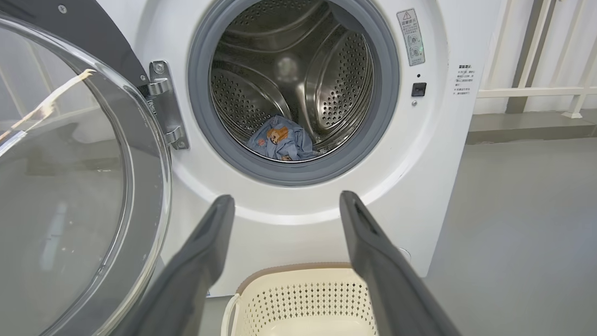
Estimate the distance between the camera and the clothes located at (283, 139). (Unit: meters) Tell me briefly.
0.573m.
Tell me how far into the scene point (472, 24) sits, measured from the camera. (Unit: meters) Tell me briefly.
Somewhere near 0.344m.
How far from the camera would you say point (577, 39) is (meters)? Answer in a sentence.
Its depth is about 1.129m.
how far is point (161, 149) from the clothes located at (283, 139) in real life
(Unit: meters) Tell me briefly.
approx 0.341m
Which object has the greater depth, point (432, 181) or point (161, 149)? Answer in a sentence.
The more distant is point (432, 181).
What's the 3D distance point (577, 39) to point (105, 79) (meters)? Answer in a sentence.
It's about 1.783m.
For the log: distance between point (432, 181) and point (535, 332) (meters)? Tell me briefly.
Roughly 0.359m in a straight line.
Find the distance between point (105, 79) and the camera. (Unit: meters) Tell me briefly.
Looks like 0.209m.
